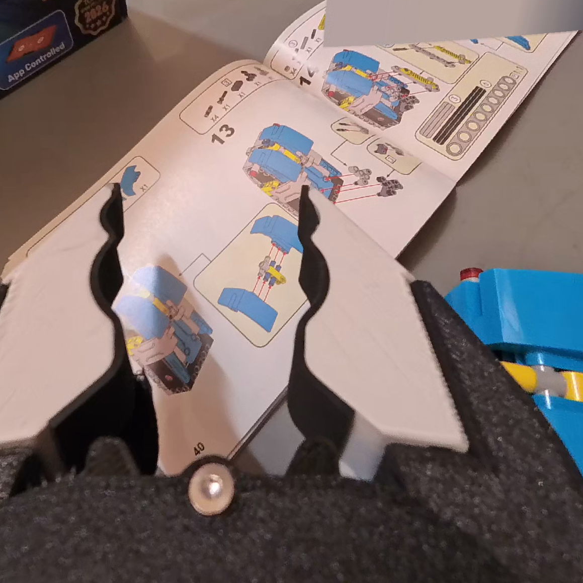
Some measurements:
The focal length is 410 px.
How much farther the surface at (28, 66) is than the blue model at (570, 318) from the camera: 2.2 inches.
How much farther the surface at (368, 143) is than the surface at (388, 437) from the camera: 5.0 inches.
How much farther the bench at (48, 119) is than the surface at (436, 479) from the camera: 5.0 inches.
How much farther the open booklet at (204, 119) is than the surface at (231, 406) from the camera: 1.0 inches.
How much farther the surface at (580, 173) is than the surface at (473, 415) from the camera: 6.0 inches.
